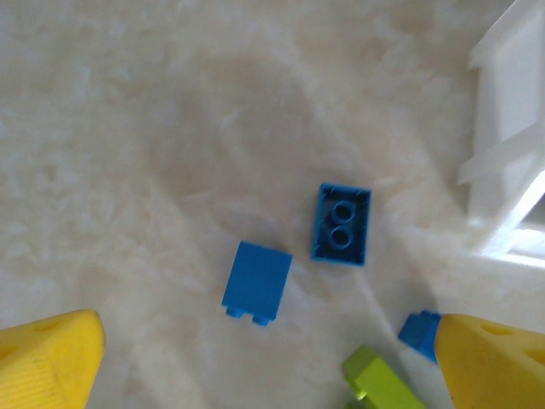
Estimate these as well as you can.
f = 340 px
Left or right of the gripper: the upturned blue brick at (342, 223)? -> right
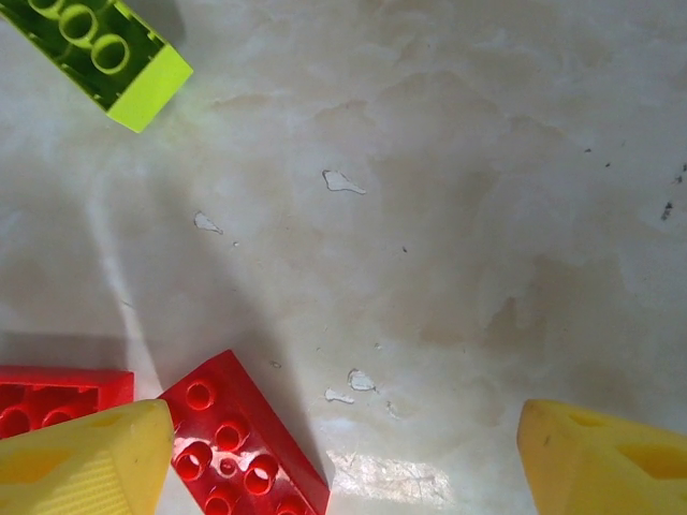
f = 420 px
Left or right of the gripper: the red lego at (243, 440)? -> left
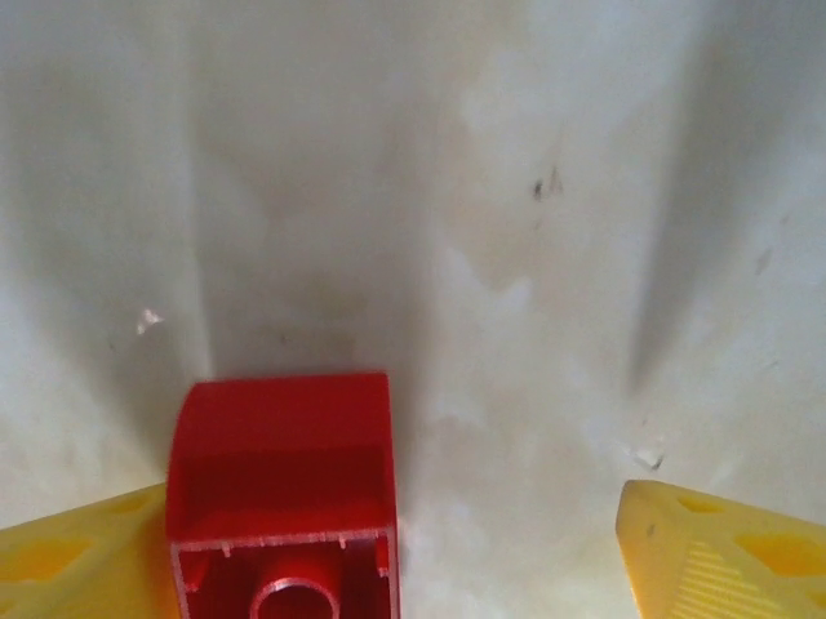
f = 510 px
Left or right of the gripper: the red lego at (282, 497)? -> left
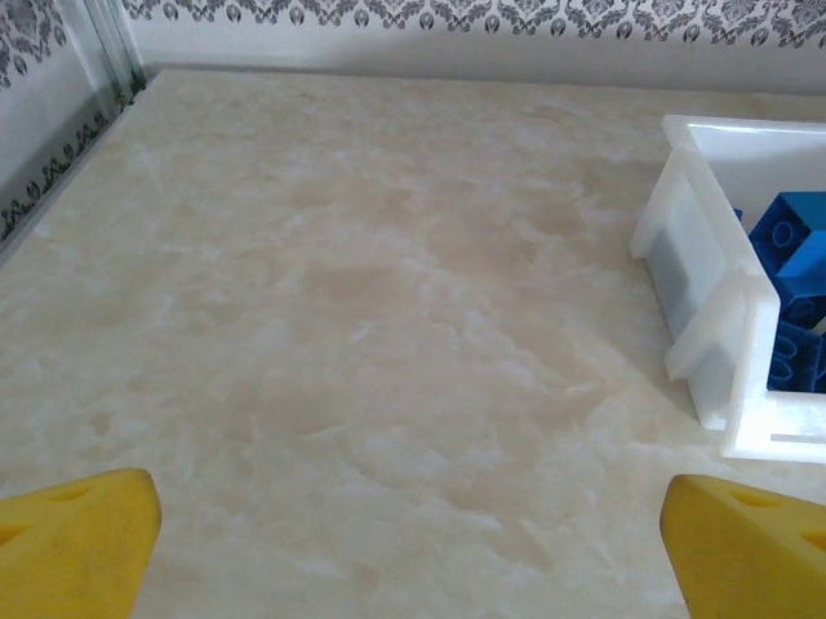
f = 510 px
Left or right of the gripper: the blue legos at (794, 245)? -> right
